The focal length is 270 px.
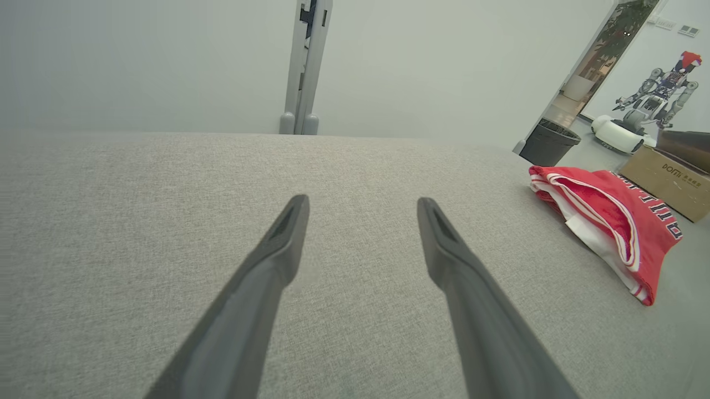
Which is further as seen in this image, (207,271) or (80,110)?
(80,110)

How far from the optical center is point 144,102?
592 millimetres

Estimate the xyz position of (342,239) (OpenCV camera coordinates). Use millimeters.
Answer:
(-12, 46, 253)

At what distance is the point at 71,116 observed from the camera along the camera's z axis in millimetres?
552

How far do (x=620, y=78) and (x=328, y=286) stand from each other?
4.36 meters

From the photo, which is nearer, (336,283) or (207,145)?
(336,283)

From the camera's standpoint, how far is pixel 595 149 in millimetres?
2470

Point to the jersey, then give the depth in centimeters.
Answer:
(610, 221), 36.5 centimeters

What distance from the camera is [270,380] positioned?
0.16m

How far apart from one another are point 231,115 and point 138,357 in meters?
0.64

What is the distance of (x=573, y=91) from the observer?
152.43 inches

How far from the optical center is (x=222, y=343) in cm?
5.6

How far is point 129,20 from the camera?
49.4cm

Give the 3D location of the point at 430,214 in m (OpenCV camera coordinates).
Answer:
(0.026, 0.008, 0.094)

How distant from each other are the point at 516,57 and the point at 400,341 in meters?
1.04

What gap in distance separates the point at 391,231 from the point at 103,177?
0.28 meters

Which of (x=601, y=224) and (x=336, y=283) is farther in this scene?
(x=601, y=224)

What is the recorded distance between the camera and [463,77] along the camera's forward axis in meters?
0.88
